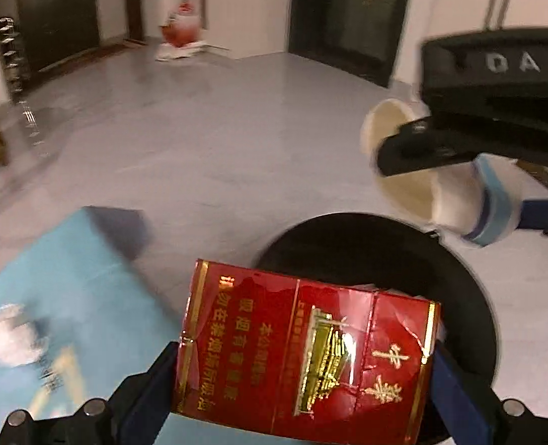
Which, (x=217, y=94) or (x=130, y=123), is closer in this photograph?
(x=130, y=123)

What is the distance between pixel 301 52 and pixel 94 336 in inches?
91.17

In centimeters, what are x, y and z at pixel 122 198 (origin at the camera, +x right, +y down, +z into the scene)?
(-45.8, -8.3, 85.3)

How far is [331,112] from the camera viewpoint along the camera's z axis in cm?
127.1

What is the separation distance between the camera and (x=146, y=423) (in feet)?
0.23

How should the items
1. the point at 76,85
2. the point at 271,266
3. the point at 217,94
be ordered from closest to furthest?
the point at 271,266, the point at 217,94, the point at 76,85

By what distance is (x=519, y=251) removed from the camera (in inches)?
29.04

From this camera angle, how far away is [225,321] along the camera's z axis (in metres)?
0.10

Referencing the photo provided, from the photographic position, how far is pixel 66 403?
185 mm

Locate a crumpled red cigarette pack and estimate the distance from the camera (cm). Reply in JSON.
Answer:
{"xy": [306, 355], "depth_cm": 9.5}

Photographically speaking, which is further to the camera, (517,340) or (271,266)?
(517,340)

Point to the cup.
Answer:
(421, 174)

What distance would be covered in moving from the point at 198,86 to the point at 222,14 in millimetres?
765

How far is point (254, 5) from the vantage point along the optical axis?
5.590 ft

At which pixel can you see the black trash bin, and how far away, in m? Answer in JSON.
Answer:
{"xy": [472, 299], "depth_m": 0.249}

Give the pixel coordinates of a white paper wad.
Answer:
(9, 335)

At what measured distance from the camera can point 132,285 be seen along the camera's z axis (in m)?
0.27

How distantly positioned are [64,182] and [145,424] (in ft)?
3.79

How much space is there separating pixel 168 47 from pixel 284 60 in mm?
989

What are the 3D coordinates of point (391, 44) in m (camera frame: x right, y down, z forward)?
(0.607, -1.006, 1.411)

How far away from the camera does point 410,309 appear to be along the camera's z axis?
0.10m
